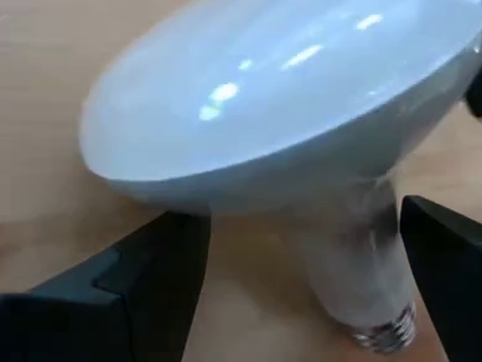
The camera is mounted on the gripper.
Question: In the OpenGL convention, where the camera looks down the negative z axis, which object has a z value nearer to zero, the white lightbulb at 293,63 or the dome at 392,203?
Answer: The white lightbulb

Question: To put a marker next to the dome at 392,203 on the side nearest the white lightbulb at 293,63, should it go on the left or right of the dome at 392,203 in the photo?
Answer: Left

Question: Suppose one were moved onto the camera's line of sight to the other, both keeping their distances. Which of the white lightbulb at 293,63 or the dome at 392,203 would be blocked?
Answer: The dome

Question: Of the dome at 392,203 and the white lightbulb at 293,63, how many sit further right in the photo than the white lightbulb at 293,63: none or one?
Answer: One

